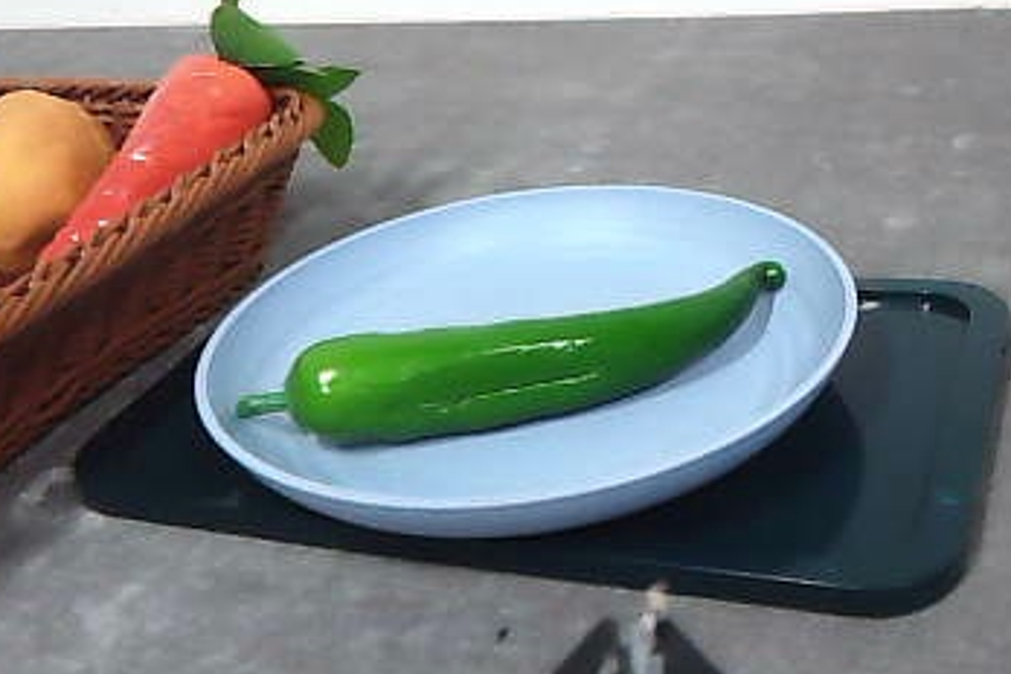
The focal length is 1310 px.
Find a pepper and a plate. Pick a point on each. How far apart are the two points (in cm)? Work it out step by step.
Pepper: pixel (509, 364), depth ≈ 37.7 cm
Plate: pixel (553, 230), depth ≈ 46.8 cm
Difference across the image ≈ 5.1 cm
Depth difference = 46.8 − 37.7 = 9.1 cm
Total distance = √(difference across the image² + depth difference²) = √(5.1² + 9.1²) = 10.4 cm
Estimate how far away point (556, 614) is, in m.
0.329
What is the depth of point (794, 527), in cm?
33.8
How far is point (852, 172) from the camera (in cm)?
53.9
